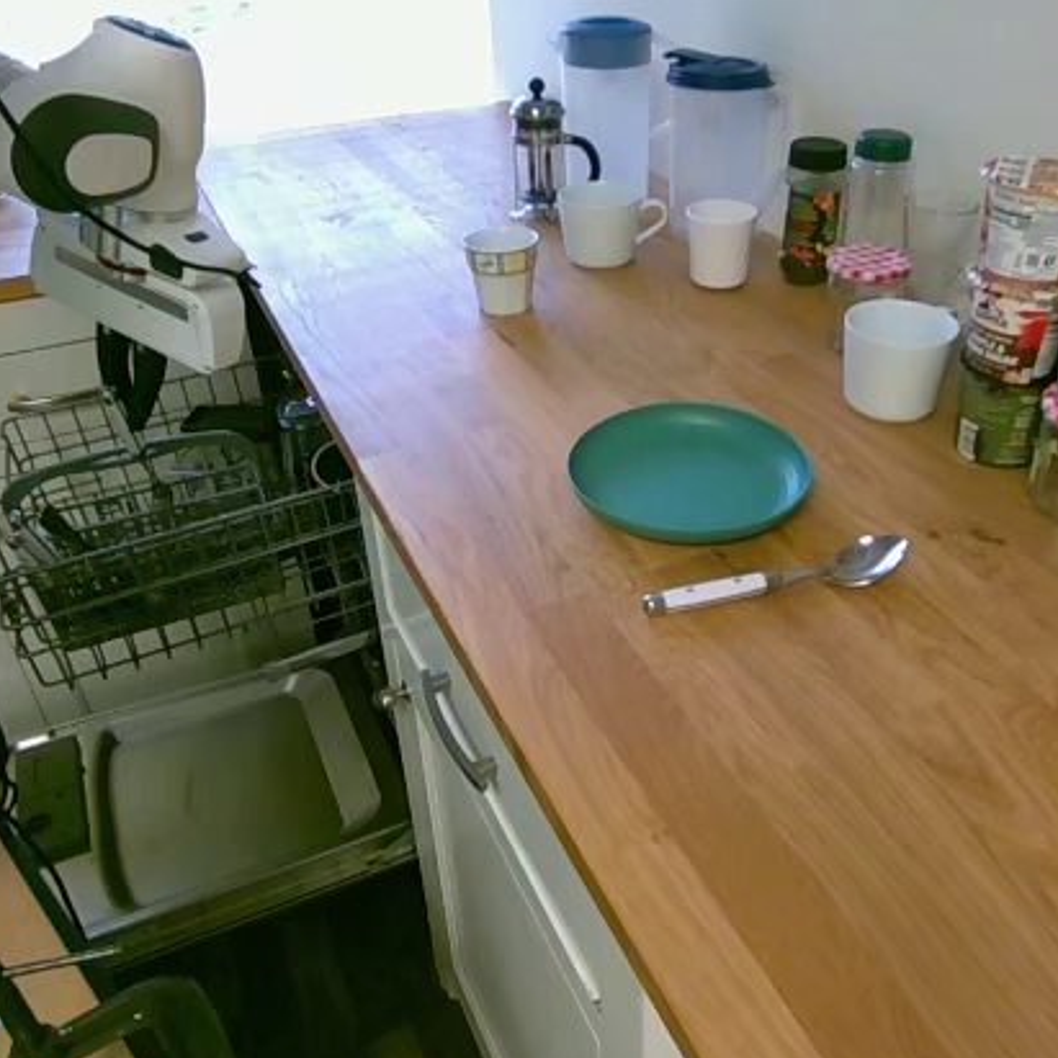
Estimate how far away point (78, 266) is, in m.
0.850
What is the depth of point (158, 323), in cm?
83.6
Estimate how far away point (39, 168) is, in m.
0.677
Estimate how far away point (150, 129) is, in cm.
73.2
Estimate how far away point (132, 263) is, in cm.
79.6
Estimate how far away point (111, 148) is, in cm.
70.6
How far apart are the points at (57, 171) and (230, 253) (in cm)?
15.9
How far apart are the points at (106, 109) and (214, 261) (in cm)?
14.0
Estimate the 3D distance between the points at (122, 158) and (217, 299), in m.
0.134
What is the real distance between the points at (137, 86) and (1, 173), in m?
0.114
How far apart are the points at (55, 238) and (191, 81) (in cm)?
19.9
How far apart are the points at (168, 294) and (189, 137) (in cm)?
12.5
